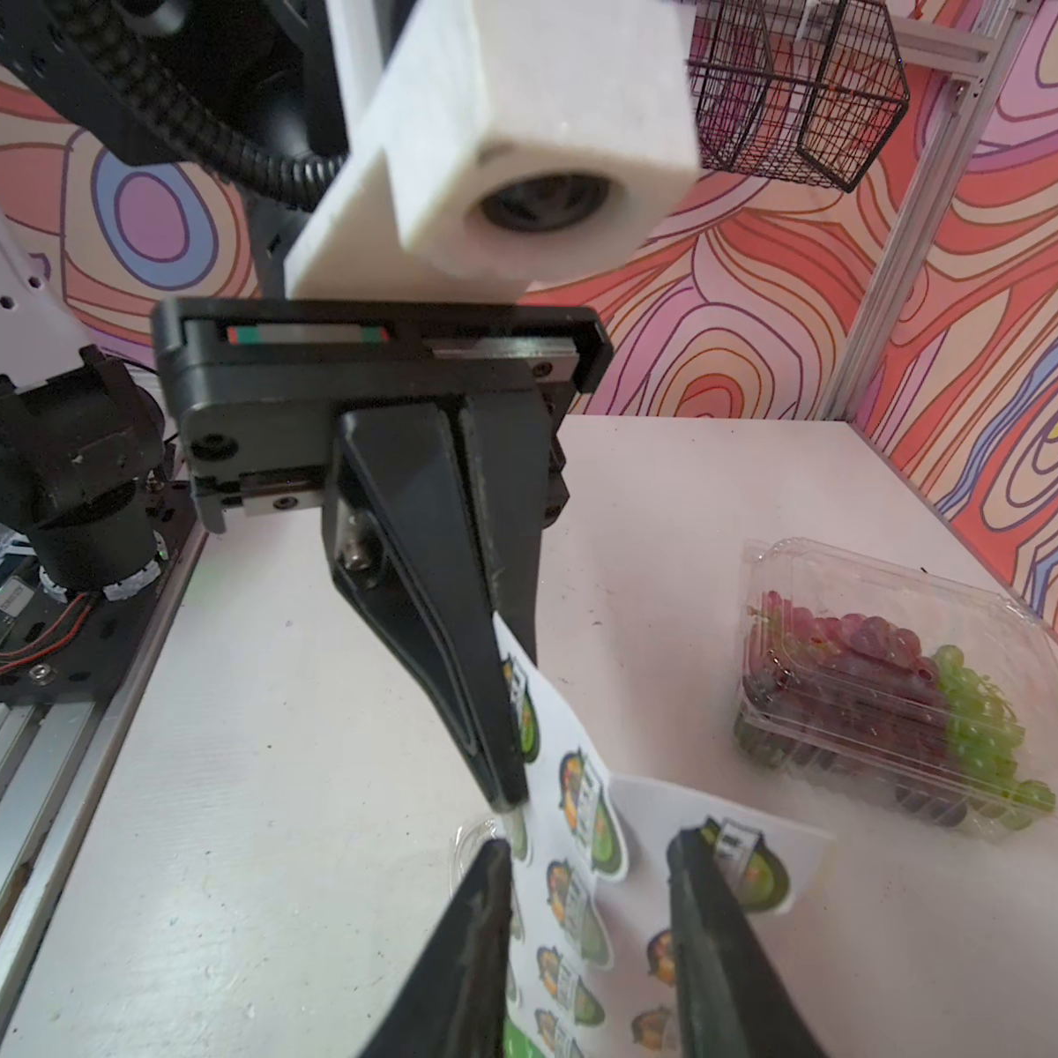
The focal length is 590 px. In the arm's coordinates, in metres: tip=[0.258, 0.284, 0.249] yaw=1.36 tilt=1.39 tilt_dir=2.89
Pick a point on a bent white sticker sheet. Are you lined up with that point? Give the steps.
Bent white sticker sheet: pixel (631, 815)
Spot straight below the gripper: (577, 922)
Error right in the picture: about 0.005 m
Error up in the picture: about 0.006 m
Picture right, in the arm's axes = (cos(yaw), sin(yaw)) = (cos(1.36), sin(1.36)) = (0.209, 0.978)
Picture up, in the arm's axes = (-sin(yaw), cos(yaw)) = (-0.978, 0.209)
Move = error right * picture right + error up * picture up = 0.005 * (0.209, 0.978) + 0.006 * (-0.978, 0.209) = (-0.005, 0.006) m
New position = tip + move = (0.258, 0.284) + (-0.005, 0.006) = (0.253, 0.290) m
Length of the move = sqrt((-0.005)^2 + 0.006^2) = 0.008 m
Lined up (within 0.02 m)? 0.008 < 0.02, so yes
